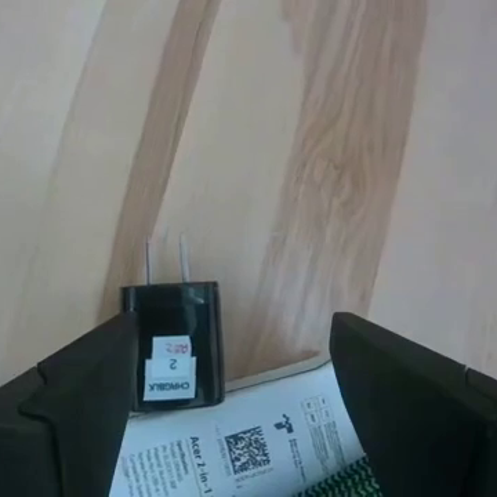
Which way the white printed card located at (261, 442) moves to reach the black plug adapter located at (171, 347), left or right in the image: left.
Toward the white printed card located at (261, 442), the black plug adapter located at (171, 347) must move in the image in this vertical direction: down.
